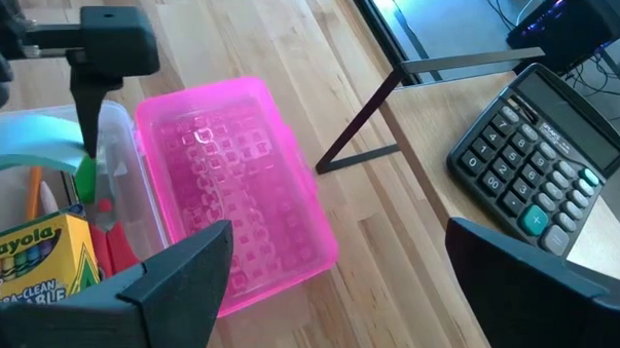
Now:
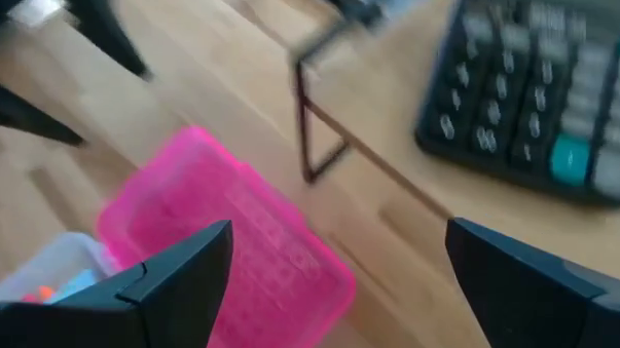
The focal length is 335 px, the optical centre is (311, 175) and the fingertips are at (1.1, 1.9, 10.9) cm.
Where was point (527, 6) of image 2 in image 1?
[541, 121]
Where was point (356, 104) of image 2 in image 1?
[414, 120]
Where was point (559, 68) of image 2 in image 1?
[547, 165]
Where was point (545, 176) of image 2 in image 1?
[518, 223]
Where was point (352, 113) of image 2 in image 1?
[409, 124]
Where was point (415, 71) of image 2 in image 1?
[457, 120]
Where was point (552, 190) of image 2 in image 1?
[518, 234]
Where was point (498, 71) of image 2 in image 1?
[513, 146]
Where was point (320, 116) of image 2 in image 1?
[385, 117]
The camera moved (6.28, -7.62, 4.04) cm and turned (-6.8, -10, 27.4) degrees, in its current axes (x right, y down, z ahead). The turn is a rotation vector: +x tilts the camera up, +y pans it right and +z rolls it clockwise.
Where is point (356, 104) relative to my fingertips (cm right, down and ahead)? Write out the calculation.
In image 1: (414, 120)
Lens distortion: small
With the camera's turn undone = (414, 120) rotated by (6.8, 10, -27.4) degrees = (433, 14)
Shift in y = 14 - 104 = -90 px
Pixels from centre = 14 - 175 = -161 px
Depth = (focal length × move down - pixels from centre × move ahead) / shift = (335 × (-7.62) - (-161) × 4.04) / (-90) = (-2552.7 - (-650.44)) / (-90) = -1902.26 / (-90) = 21.1 cm
Right of the camera = (x - centre x) × depth / focal length = (356 - 311) × 21.1 / 335 = 2.8 cm
Down from the camera = (y - centre y) × depth / focal length = (104 - 175) × 21.1 / 335 = -4.5 cm
From the fingertips = (right, down, depth) - fingertips = (2.8, -4.5, 21.1) - (1.1, 1.9, 10.9) = (1.7, -6.4, 10.2) cm
Is that point where the fingertips would close? no
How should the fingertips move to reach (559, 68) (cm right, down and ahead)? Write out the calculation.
In image 1: (547, 165)
Lens distortion: small
With the camera's turn undone = (547, 165) rotated by (6.8, 10, -27.4) degrees = (607, -23)
Shift in y = -23 - 68 = -91 px
Pixels from centre = -23 - 175 = -198 px
Depth = (focal length × move down - pixels from centre × move ahead) / shift = (335 × (-7.62) - (-198) × 4.04) / (-91) = (-2552.7 - (-799.92)) / (-91) = -1752.78 / (-91) = 19.3 cm
Right of the camera ≈ 14.5 cm
Down from the camera ≈ -6.2 cm
From the fingertips = (right, down, depth) - fingertips = (14.5, -6.2, 19.3) - (1.1, 1.9, 10.9) = (13.4, -8.1, 8.4) cm
Is that point where the fingertips would close? no
